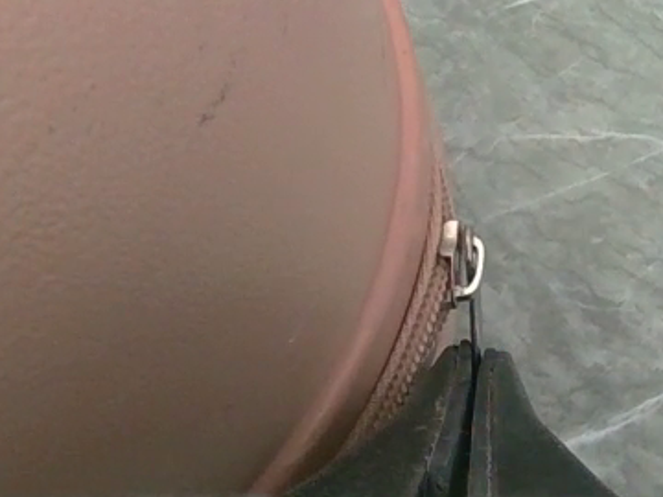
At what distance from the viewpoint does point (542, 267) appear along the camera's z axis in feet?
0.82

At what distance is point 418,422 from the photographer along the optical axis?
0.338 ft

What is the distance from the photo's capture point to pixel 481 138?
27.1cm

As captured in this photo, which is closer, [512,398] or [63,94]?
[63,94]

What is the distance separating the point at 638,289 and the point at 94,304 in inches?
7.51

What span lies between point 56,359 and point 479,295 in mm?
176

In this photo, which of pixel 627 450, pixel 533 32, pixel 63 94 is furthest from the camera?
pixel 533 32

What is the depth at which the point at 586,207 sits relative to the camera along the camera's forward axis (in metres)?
0.25

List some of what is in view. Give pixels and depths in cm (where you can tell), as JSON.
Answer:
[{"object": "zipper slider", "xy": [459, 262]}, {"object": "pink shell", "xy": [45, 126], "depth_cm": 8.7}]

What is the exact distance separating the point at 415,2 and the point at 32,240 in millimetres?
233

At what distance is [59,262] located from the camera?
90mm

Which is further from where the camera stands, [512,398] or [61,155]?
[512,398]

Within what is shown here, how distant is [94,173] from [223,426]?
0.124 ft

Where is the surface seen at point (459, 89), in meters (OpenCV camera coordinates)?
(0.045, -0.056, 0.279)

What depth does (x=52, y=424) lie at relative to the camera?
0.315 feet

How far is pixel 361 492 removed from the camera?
0.08m

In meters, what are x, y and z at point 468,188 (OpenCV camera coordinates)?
(0.046, -0.020, 0.266)

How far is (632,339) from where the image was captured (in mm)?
236
